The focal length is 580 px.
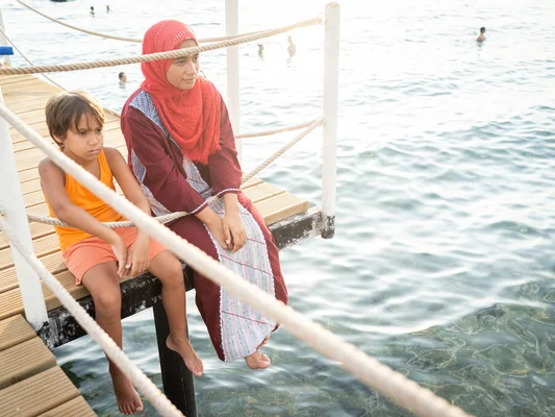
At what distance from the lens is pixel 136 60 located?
2.51m

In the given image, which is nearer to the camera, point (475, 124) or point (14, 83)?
point (14, 83)

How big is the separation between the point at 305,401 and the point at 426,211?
3.89 meters

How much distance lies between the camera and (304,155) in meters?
9.86

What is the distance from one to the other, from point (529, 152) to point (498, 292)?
439cm

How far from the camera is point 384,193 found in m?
8.39

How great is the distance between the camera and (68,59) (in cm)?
1922

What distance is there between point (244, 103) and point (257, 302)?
1266 centimetres

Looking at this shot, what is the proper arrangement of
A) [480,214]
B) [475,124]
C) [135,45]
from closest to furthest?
[480,214], [475,124], [135,45]

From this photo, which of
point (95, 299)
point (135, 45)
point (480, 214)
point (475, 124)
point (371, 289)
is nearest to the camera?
point (95, 299)

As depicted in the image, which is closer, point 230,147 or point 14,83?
point 230,147

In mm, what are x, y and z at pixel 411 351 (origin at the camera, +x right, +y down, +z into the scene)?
(1225, 1307, 5323)

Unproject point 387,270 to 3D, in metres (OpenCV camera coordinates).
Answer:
(1.24, 0.70, 6.55)

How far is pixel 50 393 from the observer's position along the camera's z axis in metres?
2.21

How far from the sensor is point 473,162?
30.9ft

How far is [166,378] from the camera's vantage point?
165 inches

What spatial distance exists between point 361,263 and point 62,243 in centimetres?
439

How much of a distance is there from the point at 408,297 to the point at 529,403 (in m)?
1.63

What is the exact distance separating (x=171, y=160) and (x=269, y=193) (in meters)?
1.15

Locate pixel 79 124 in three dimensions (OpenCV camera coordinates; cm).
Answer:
(-89, -38, 260)

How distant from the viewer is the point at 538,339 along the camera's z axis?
5.46m

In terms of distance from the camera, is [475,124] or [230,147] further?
[475,124]

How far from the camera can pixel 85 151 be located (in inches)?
105
